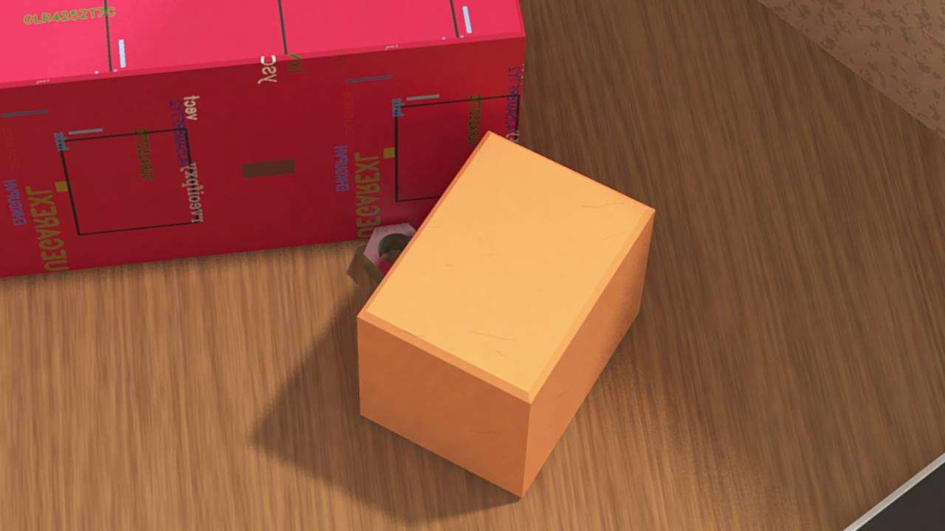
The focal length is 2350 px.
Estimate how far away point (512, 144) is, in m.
0.49
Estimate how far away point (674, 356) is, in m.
0.52
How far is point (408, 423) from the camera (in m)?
0.50
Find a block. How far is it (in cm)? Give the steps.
Pixel: (503, 312)
Edges: (416, 443), (584, 176)
Size in pixels = √((584 - 416)² + (443 - 176)²) = 315 px
Real size ≈ 6.7 cm
Distance from the camera = focal length × real size / size in pixels = 2350 × 6.7 / 315 = 50.0 cm
